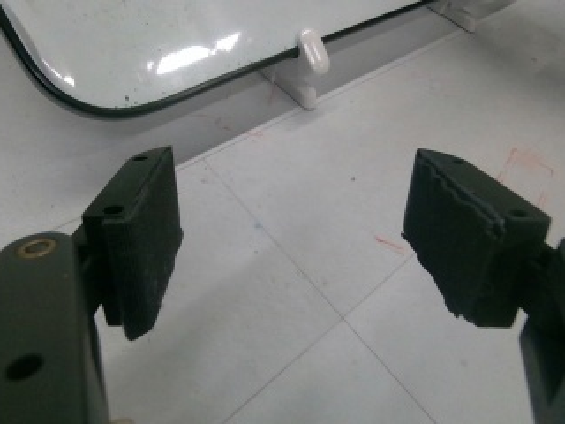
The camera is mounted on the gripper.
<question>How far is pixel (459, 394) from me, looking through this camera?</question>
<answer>13.9 centimeters.</answer>
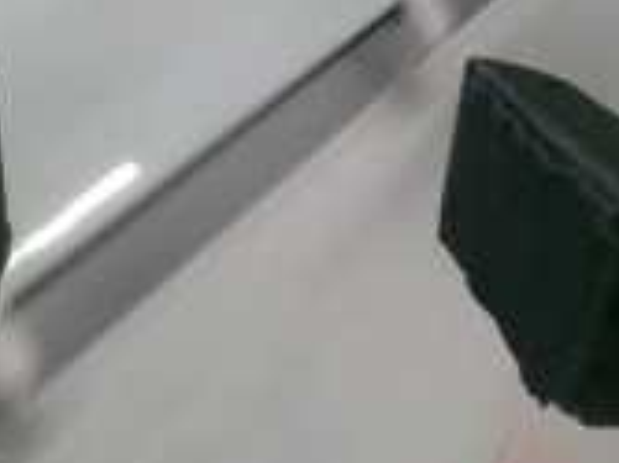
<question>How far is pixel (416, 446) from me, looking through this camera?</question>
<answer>21.0 centimeters.</answer>
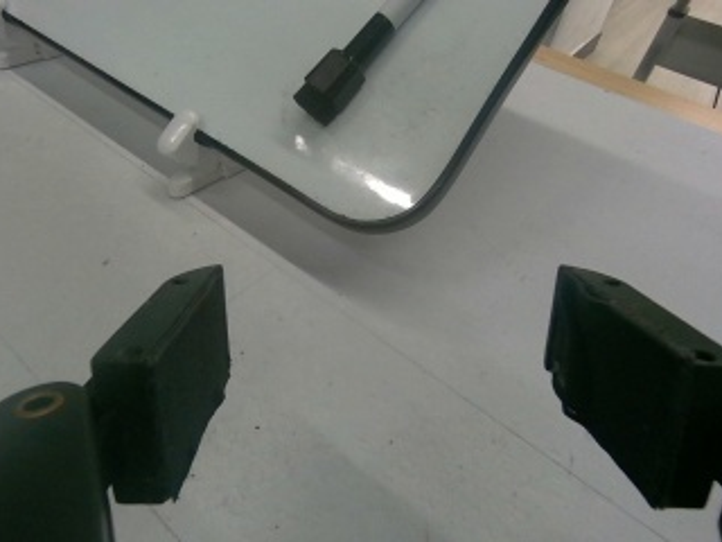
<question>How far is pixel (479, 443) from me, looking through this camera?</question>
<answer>16.7 centimeters.</answer>
